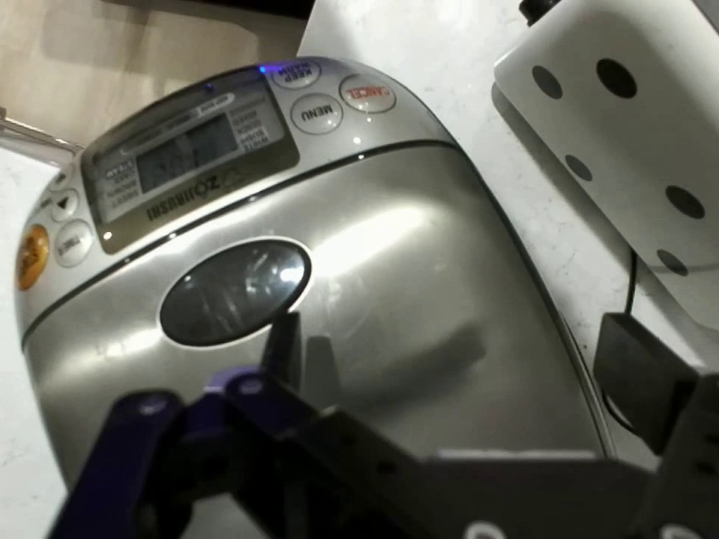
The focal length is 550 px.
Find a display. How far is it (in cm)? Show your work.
Pixel: (195, 148)
Opposite edges: (138, 175), (231, 130)
Size in pixels = √((231 - 138)² + (175 - 130)²) = 103 px
True size ≈ 4.1 cm
Distance = focal length × true size / size in pixels = 550 × 4.1 / 103 = 21.9 cm
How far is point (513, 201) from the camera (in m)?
0.40
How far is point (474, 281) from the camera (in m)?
0.21
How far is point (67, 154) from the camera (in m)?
0.52
